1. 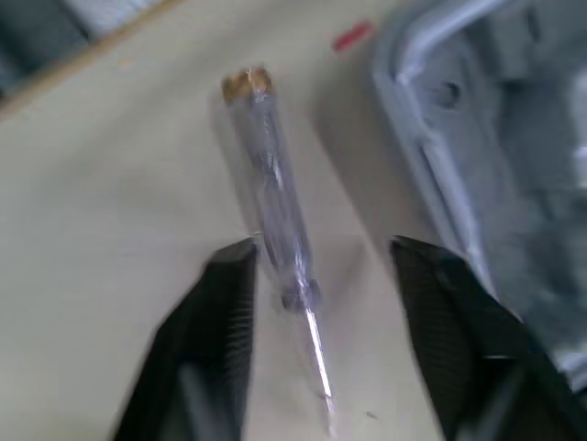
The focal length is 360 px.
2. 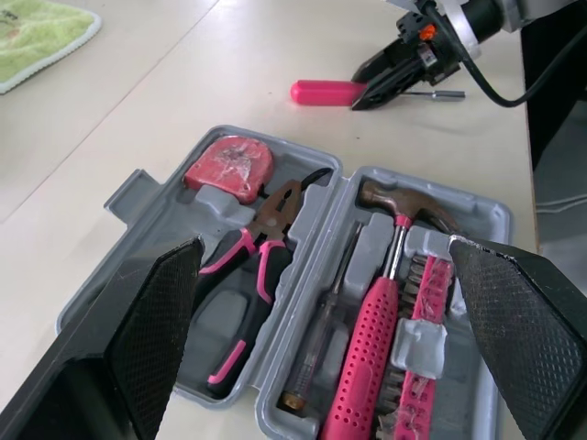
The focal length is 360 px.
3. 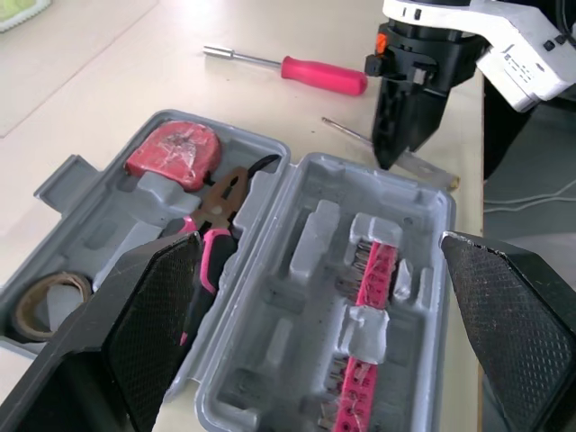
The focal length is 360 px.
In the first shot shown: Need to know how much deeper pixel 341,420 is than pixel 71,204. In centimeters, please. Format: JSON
{"estimate_cm": 3.3}
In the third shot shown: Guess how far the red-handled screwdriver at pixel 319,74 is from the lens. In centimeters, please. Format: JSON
{"estimate_cm": 35.4}
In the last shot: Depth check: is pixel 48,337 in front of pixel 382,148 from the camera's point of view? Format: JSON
{"estimate": true}
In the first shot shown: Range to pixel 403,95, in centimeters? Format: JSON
{"estimate_cm": 8.2}
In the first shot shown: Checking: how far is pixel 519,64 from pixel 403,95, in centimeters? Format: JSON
{"estimate_cm": 3.9}
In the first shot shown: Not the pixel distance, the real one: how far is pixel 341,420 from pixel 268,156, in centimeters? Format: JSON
{"estimate_cm": 10.0}
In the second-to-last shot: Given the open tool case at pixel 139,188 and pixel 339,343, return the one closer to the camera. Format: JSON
{"estimate": "pixel 339,343"}
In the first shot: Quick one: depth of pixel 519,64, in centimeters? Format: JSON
{"estimate_cm": 9.4}
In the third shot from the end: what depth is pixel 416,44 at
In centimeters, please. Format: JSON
{"estimate_cm": 7.4}
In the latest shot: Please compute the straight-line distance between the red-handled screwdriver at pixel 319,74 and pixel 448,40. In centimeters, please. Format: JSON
{"estimate_cm": 16.2}
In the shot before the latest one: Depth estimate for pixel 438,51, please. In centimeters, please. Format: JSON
{"estimate_cm": 30.8}
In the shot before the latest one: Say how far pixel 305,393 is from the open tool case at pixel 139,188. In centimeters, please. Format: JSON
{"estimate_cm": 17.8}
